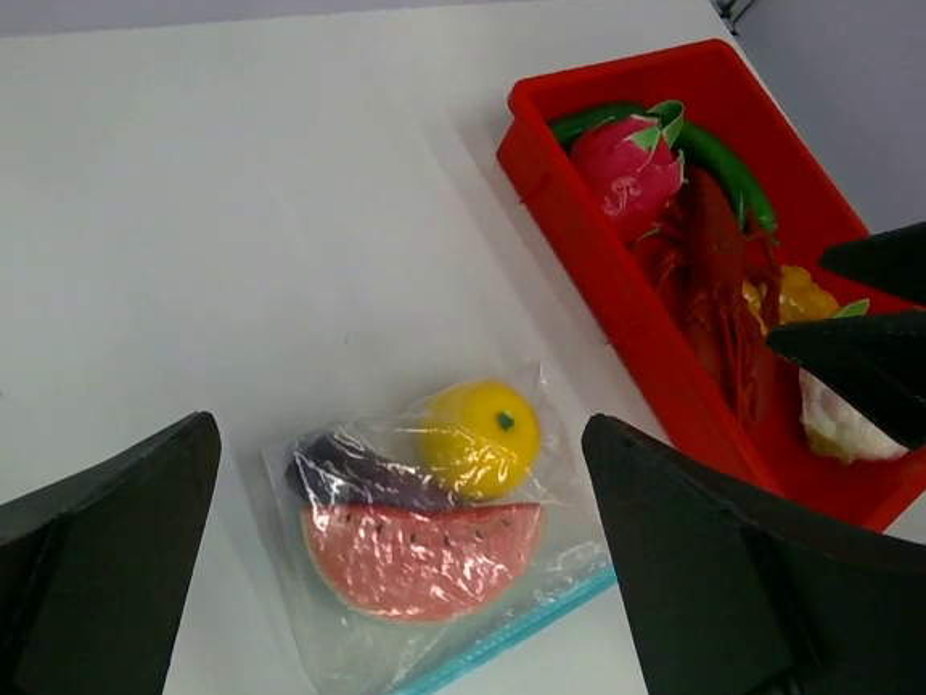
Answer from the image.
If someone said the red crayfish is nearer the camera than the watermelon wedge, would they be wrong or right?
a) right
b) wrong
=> b
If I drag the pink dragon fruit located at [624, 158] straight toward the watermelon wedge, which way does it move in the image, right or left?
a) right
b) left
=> b
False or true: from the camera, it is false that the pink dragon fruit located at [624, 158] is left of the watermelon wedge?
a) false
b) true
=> b
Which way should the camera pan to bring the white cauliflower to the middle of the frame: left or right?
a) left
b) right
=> b
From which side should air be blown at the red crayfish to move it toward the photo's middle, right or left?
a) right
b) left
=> a
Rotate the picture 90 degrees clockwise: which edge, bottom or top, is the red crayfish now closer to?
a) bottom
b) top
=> a
